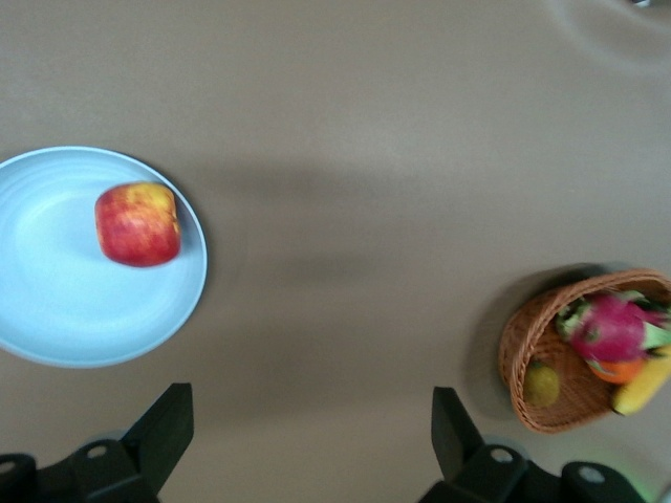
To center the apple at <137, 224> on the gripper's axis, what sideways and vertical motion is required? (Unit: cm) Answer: It's 15.1 cm left and 7.3 cm up in the gripper's frame.
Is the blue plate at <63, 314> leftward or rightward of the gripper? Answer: For the blue plate at <63, 314>, it's left.
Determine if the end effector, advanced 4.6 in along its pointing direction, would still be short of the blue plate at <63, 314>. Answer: yes
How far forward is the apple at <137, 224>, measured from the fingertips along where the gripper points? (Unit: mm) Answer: About 167 mm along the axis.
